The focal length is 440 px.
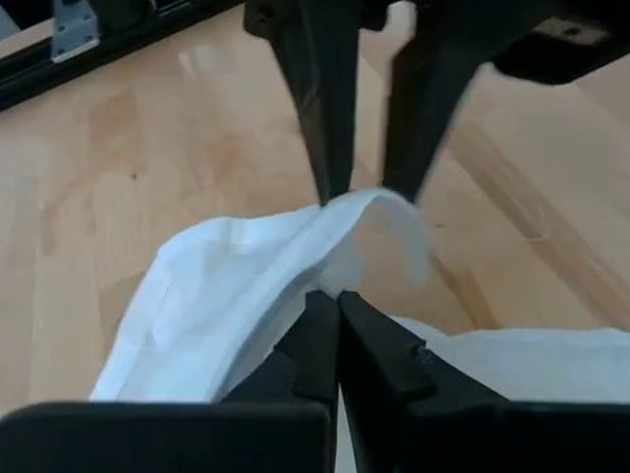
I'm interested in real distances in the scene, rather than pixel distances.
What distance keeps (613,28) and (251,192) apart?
0.677ft

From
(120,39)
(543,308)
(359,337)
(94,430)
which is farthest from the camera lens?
(120,39)

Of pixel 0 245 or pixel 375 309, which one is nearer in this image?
pixel 375 309

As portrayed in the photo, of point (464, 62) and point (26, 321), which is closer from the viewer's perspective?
point (464, 62)

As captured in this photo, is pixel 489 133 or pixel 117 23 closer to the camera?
pixel 489 133

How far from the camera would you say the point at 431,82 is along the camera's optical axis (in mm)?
129

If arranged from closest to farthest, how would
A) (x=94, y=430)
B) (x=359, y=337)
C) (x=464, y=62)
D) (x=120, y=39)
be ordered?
(x=94, y=430) < (x=359, y=337) < (x=464, y=62) < (x=120, y=39)

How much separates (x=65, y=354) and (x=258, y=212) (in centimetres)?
14.4

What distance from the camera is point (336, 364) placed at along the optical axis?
0.07m

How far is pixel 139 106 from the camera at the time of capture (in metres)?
0.39

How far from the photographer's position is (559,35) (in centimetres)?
16.4

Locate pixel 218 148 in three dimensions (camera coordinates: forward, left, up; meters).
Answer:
(0.328, 0.073, 0.066)

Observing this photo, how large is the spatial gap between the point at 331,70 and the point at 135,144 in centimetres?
28.0

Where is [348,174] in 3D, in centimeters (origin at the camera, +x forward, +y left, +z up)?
(13.0, -1.0, 1.9)

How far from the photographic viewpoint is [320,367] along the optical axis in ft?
0.22

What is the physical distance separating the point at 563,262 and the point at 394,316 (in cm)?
8.7

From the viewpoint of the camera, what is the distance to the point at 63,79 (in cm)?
44.2

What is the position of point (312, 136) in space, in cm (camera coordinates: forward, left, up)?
(13.1, 0.1, 3.0)

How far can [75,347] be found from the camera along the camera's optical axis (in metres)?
0.25

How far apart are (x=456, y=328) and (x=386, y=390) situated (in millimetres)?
154

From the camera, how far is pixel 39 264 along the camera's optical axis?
0.30 meters

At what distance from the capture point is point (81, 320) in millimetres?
263
